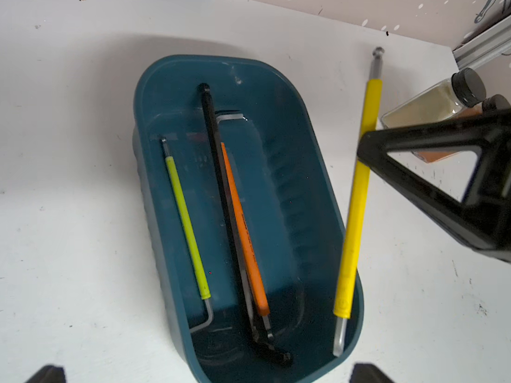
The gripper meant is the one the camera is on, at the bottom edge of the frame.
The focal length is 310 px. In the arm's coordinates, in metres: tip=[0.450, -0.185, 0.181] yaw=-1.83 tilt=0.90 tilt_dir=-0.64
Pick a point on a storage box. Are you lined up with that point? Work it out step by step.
Storage box: at (309, 158)
Spot straight below the gripper: (117, 341)
Offset right in the picture ≈ 0.151 m
Offset up in the picture ≈ 0.145 m
Picture right, in the arm's axes = (cos(yaw), sin(yaw)) = (cos(-1.83), sin(-1.83)) = (-0.256, -0.967)
Picture up, in the arm's axes = (-sin(yaw), cos(yaw)) = (0.967, -0.256)
Move = offset right · picture right + offset up · picture up = 0.151 · (-0.256, -0.967) + 0.145 · (0.967, -0.256) = (0.102, -0.183) m
Goal = tip + move = (0.450, -0.185) + (0.102, -0.183) = (0.552, -0.368) m
Distance to move = √(0.102² + (-0.183)²) = 0.210 m
Lined up (within 0.02 m)? 0.210 ≥ 0.02, so no
